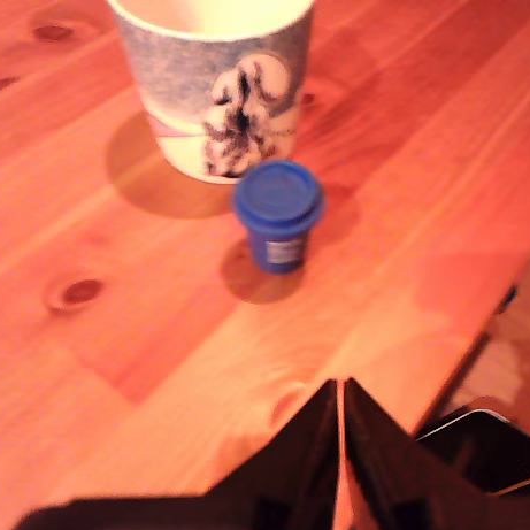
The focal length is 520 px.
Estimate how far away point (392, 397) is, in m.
0.203
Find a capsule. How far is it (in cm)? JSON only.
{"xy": [278, 228], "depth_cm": 19.7}
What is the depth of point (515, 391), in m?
1.017
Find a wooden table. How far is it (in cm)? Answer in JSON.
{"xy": [86, 381], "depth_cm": 19.7}
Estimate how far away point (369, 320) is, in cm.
22.1
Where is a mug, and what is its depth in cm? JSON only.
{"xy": [217, 86], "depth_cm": 20.4}
